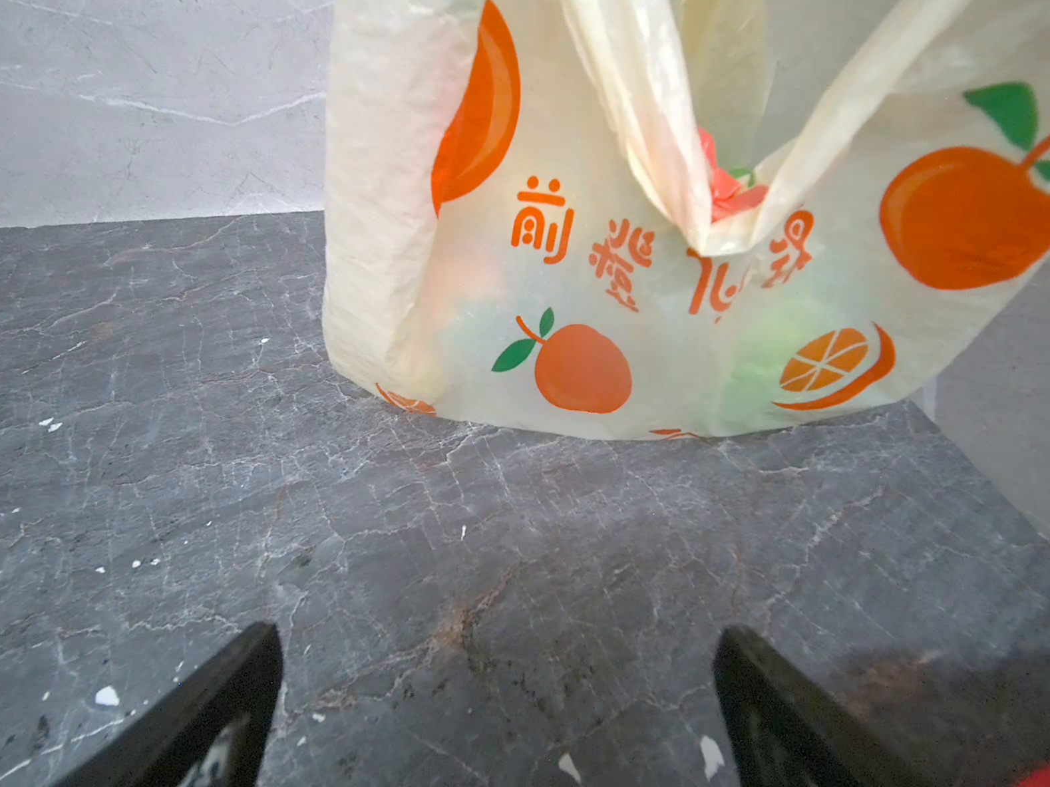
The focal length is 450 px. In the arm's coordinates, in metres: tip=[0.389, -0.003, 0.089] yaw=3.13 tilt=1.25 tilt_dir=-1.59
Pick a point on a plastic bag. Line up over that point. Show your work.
Plastic bag: at (592, 273)
Where the gripper would land: (491, 729)
Gap right in the picture ≈ 0.037 m
Gap up in the picture ≈ 0.121 m
Picture right, in the arm's axes = (cos(yaw), sin(yaw)) = (cos(3.13), sin(3.13)) = (-1.000, 0.012)
Picture up, in the arm's axes = (-sin(yaw), cos(yaw)) = (-0.012, -1.000)
Move = gap right * picture right + gap up * picture up = 0.037 * (-1.000, 0.012) + 0.121 * (-0.012, -1.000) = (-0.038, -0.121) m
New position = tip + move = (0.389, -0.003) + (-0.038, -0.121) = (0.351, -0.124) m
Length of the move = sqrt((-0.038)^2 + (-0.121)^2) = 0.127 m
Lined up already (within 0.02 m)? 0.127 >= 0.02, so no
